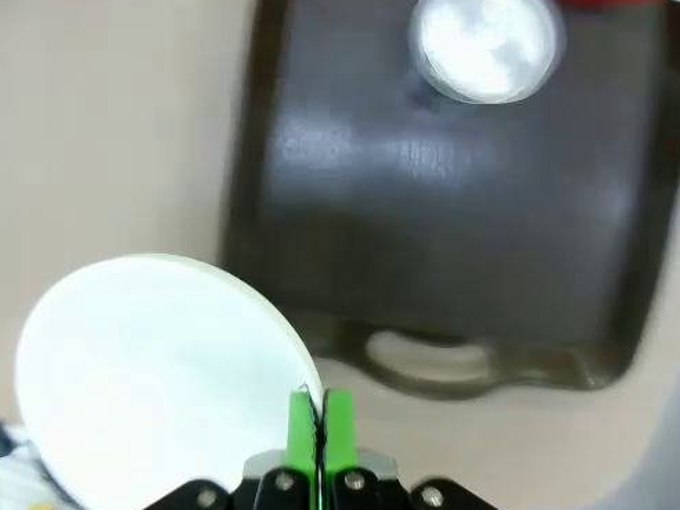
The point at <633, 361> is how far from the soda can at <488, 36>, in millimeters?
~246 mm

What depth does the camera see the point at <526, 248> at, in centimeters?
~31.1 cm

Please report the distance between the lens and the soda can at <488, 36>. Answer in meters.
~0.171 m

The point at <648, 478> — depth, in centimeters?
~145.2 cm

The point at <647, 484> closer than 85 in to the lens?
yes

